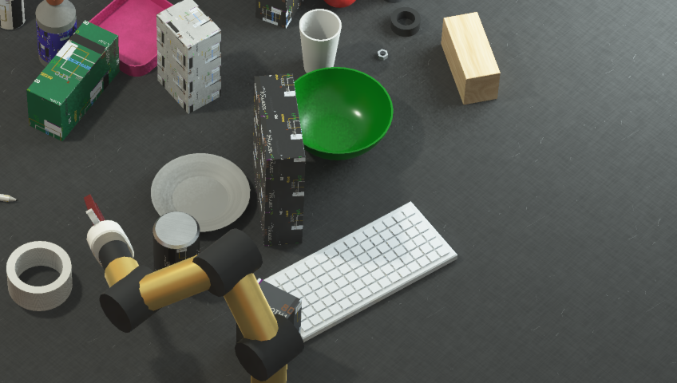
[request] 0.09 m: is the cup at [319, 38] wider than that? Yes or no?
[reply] No.
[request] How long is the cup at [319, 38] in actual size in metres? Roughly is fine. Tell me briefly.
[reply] 0.1 m end to end.
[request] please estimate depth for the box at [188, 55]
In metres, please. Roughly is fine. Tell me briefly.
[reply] That's 5.1 m.
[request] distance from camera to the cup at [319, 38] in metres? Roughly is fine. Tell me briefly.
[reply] Roughly 5.3 m from the viewpoint.
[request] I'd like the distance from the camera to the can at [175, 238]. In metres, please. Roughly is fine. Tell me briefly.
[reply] Approximately 4.9 m.
